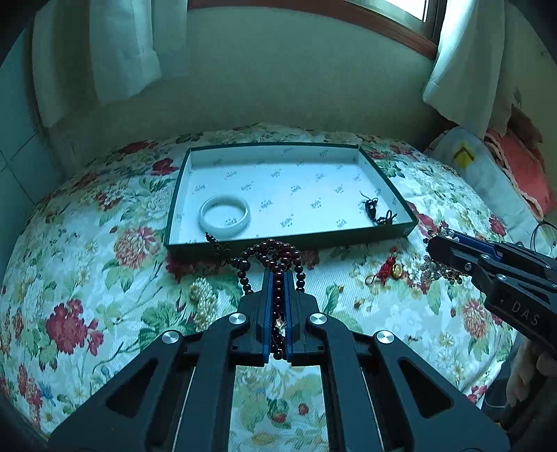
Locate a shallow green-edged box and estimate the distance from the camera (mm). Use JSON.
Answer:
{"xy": [348, 233], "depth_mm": 241}

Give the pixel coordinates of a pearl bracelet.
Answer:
(204, 299)

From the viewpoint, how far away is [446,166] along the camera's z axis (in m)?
0.50

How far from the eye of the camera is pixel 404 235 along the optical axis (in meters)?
0.28

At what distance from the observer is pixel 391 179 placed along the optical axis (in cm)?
39.0

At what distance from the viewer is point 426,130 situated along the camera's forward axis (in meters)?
0.68

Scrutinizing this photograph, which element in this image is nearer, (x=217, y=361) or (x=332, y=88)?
(x=217, y=361)

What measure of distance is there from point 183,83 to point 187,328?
1.791ft

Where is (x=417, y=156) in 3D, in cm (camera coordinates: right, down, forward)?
(42.2, -20.8, 53.0)

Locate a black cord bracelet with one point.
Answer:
(372, 210)

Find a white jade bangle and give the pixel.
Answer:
[225, 216]

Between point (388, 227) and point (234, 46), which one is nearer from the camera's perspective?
point (388, 227)

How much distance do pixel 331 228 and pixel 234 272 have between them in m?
0.14

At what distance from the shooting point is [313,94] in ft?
1.74

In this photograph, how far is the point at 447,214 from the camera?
1.116 ft

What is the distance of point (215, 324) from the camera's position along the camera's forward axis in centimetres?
7.4

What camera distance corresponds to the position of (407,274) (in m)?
0.24

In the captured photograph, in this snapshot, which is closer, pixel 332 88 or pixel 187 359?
pixel 187 359

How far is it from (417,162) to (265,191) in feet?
1.48

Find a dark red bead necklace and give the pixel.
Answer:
[275,257]

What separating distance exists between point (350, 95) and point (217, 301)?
0.65m

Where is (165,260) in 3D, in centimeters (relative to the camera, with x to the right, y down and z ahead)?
(-13.4, 4.2, 22.8)
